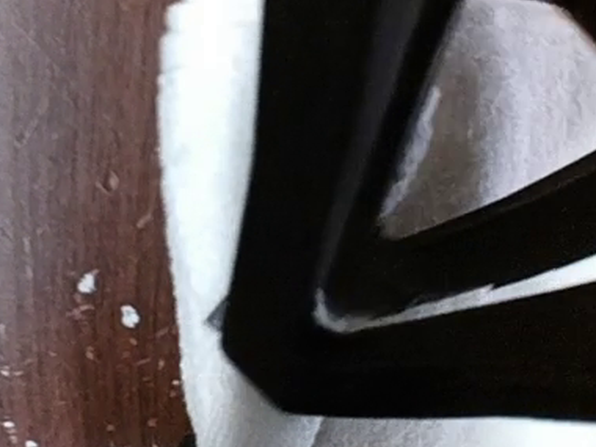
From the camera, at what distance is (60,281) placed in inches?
3.42

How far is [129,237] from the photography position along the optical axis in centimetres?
9.0

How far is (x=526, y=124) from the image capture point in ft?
0.367

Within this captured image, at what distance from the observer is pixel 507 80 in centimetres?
10.8

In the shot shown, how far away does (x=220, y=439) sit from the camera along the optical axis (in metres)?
0.075

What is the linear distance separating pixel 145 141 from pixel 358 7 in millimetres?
63

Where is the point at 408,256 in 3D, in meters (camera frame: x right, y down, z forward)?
(0.018, 0.005, 0.083)

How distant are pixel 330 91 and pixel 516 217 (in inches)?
1.83

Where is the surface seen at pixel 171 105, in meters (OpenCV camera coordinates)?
(-0.021, -0.020, 0.086)

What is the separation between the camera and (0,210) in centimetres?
8.1

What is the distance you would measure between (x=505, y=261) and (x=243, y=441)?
0.047 m

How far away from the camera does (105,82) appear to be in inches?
3.25

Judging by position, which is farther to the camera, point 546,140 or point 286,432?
point 546,140

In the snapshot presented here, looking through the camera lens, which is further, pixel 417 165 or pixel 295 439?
pixel 417 165

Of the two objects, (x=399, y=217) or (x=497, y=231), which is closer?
(x=497, y=231)

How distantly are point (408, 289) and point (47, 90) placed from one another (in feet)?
0.223

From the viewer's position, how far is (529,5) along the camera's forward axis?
0.107 m

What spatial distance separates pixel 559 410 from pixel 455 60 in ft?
0.257

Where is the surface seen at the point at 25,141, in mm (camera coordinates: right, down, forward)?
(-45, -13, 80)

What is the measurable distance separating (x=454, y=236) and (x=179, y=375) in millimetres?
57

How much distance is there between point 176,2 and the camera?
0.275ft
